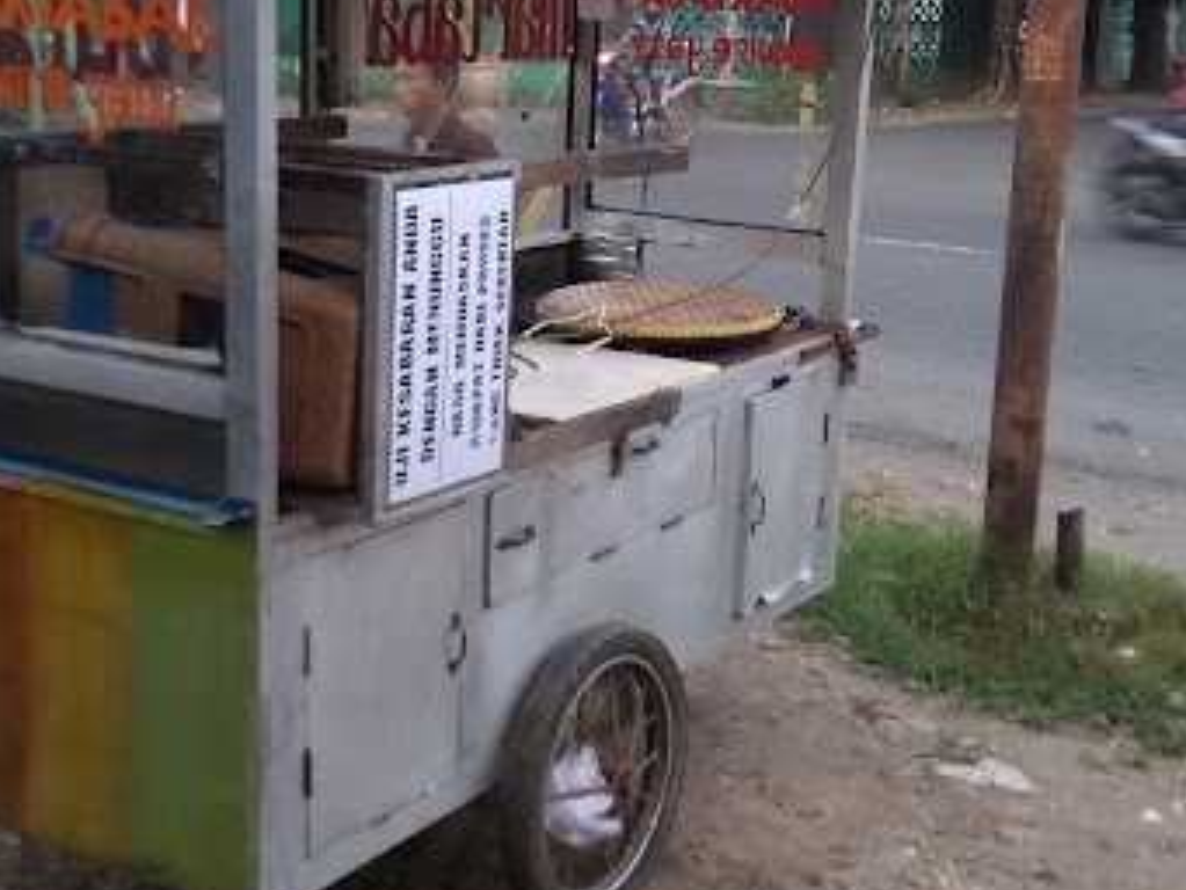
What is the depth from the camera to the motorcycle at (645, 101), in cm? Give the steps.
Opposite edges: (595, 86), (694, 86)
Real size parallel to the image plane: about 25.0 cm
Size in the image = 694 - 595 = 99 px
Focal length: about 2040 px
Depth = focal length * real size / size in the image = 2040 * 25.0 / 99 = 515.2 cm
